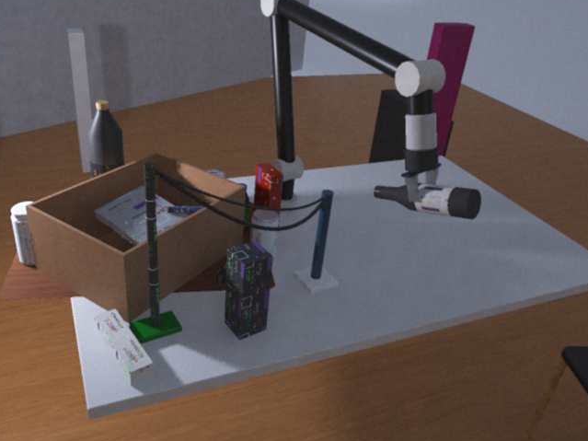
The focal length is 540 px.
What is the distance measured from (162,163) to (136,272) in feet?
1.49

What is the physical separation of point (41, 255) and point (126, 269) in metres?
0.28

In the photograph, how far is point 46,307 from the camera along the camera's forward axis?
2.48 m

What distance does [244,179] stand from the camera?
175.9cm

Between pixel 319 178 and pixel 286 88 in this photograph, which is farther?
pixel 319 178

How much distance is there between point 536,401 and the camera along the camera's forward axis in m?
2.29

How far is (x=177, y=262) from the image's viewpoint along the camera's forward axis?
120.6cm

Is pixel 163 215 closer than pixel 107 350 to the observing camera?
No

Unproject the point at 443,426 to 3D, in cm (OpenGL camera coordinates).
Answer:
(58.0, -80.3, -212.5)

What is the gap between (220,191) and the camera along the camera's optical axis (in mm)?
1392

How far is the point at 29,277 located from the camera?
4.020 ft

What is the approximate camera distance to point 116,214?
1.28 m

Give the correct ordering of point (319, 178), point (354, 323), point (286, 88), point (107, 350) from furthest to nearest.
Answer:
point (319, 178), point (286, 88), point (354, 323), point (107, 350)

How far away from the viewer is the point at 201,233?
1.25 metres

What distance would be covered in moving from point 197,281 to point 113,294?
21.5 cm

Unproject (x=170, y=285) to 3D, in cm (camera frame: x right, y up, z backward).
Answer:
(-27.7, -14.7, -121.5)

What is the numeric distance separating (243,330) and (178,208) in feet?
1.20
